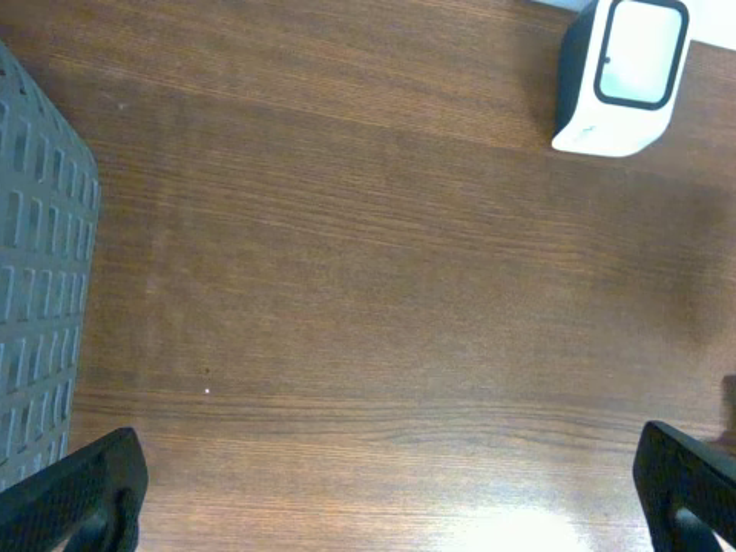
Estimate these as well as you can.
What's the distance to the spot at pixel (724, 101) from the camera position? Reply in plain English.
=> Roughly 0.49 m.
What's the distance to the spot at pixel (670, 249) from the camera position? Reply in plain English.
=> Roughly 0.48 m.
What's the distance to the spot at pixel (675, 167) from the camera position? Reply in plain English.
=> Roughly 0.48 m.
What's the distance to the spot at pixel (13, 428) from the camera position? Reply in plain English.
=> Roughly 0.27 m.
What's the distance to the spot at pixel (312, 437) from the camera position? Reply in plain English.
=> Roughly 0.42 m.
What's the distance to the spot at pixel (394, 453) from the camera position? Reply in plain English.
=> Roughly 0.43 m.
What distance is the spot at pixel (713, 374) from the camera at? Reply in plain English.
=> The depth is 0.48 m.
